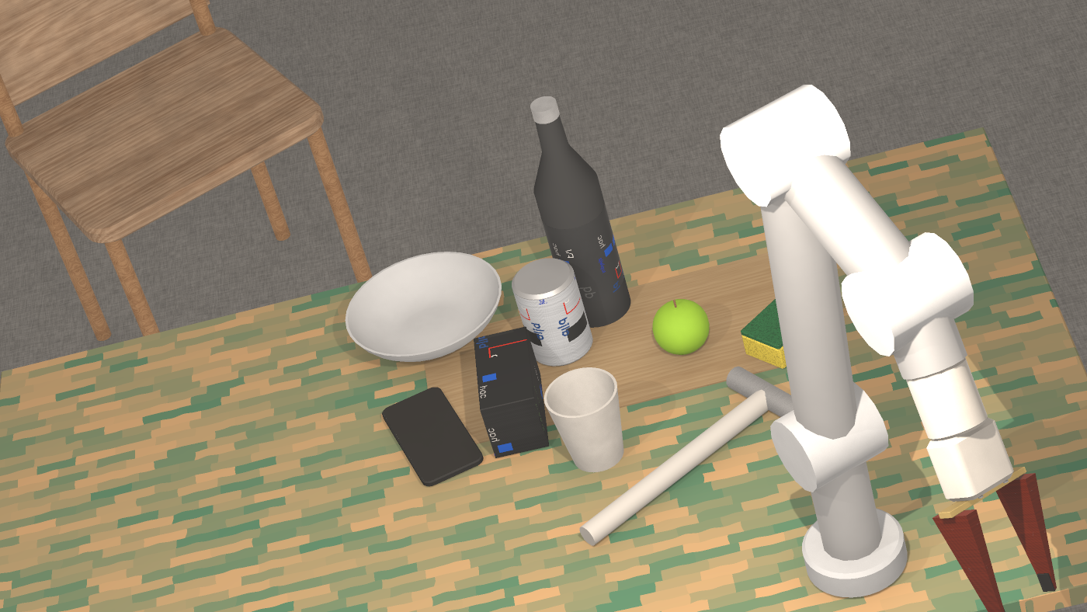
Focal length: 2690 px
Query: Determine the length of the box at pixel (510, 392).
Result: 0.15 meters
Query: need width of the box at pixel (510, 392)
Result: 0.07 meters
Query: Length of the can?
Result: 0.13 meters
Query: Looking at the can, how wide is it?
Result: 0.07 meters
